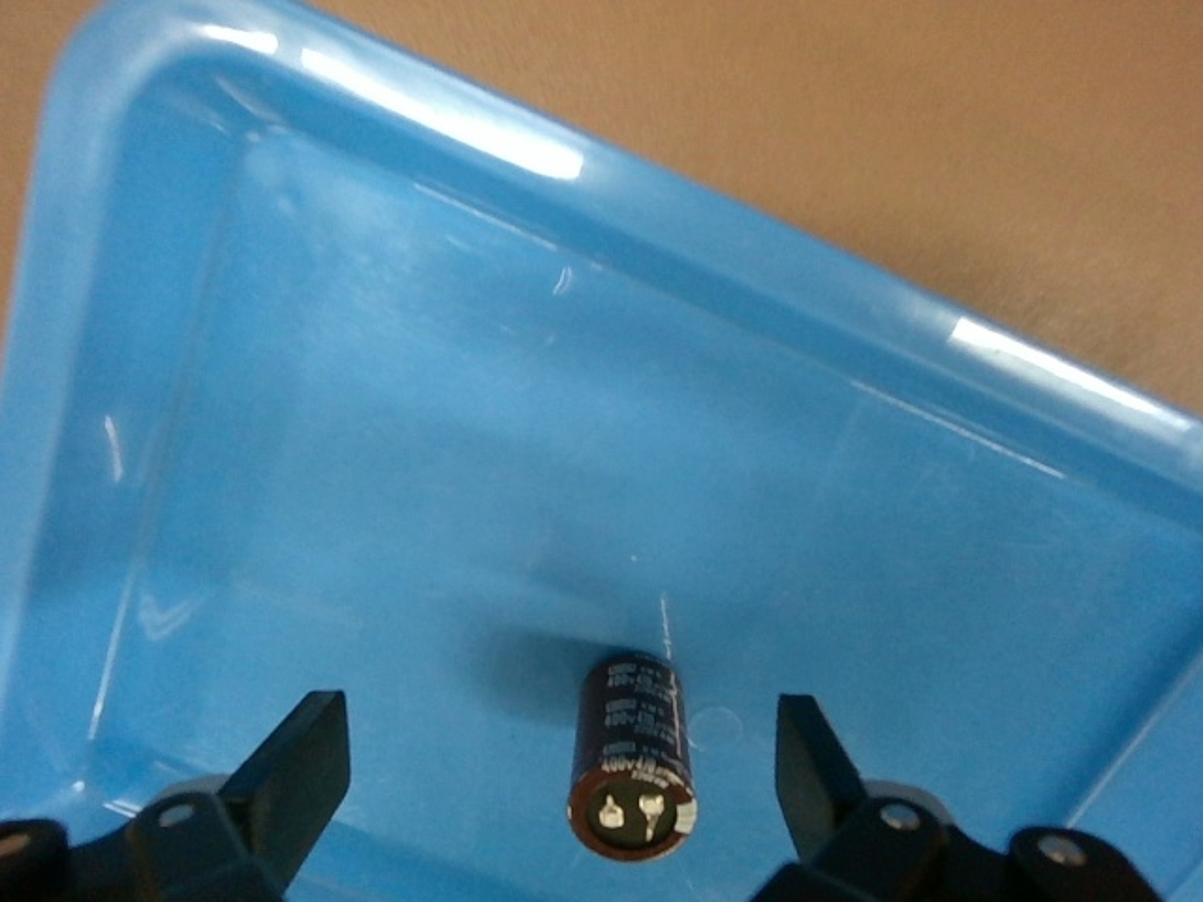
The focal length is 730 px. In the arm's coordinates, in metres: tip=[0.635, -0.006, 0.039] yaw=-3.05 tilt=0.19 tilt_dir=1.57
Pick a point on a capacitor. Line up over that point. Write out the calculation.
Capacitor: at (636, 756)
Going straight down, the gripper lands at: (573, 635)
Offset right in the image ≈ 0.016 m
Offset up in the image ≈ -0.007 m
Image right, in the arm's axes = (cos(yaw), sin(yaw)) = (cos(-3.05), sin(-3.05)) = (-0.996, -0.091)
Image up, in the arm's axes = (-sin(yaw), cos(yaw)) = (0.091, -0.996)
Move = offset right × image right + offset up × image up = 0.016 × (-0.996, -0.091) + (-0.007) × (0.091, -0.996) = (-0.017, 0.006) m
New position = tip + move = (0.635, -0.006) + (-0.017, 0.006) = (0.618, 0.000) m
Distance to move = √((-0.017)² + 0.006²) = 0.018 m
Lined up already (within 0.02 m)? 0.018 < 0.02, so yes
